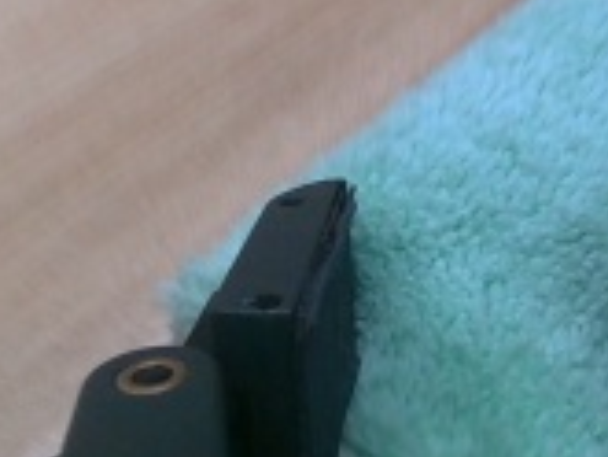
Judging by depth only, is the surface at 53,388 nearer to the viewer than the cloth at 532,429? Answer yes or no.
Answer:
No.
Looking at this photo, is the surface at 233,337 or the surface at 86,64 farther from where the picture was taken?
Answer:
The surface at 86,64.
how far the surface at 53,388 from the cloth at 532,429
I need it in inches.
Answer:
About 2.7 inches.
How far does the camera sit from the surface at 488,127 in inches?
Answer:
About 4.3 inches.
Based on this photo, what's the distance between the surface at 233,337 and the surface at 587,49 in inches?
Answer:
About 3.0 inches.
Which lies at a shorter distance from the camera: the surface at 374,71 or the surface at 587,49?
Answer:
The surface at 587,49.
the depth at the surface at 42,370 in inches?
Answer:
About 4.7 inches.
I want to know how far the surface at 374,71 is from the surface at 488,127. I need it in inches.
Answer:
About 1.6 inches.
